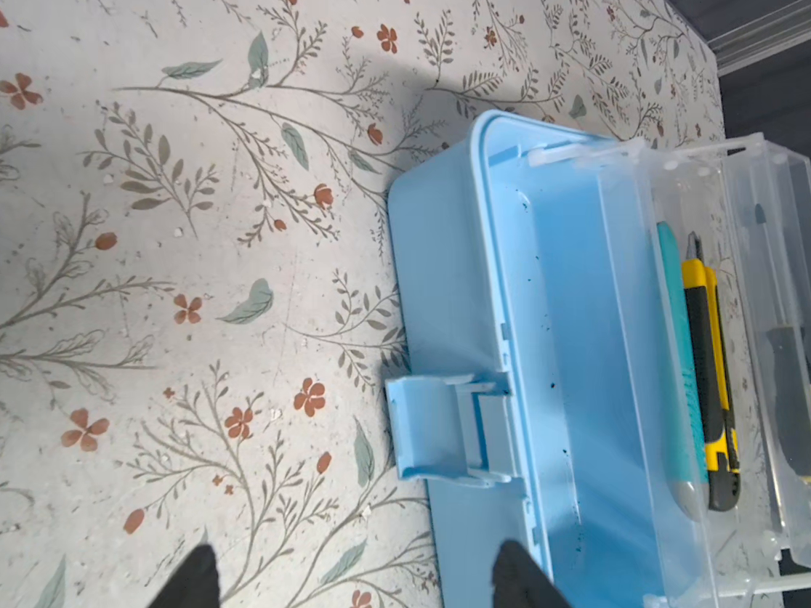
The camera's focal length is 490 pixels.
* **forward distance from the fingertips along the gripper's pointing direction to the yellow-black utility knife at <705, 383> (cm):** 17.5
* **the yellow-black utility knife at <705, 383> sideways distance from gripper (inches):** right: 8.4
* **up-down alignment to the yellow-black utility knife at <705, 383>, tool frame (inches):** down: 3.5
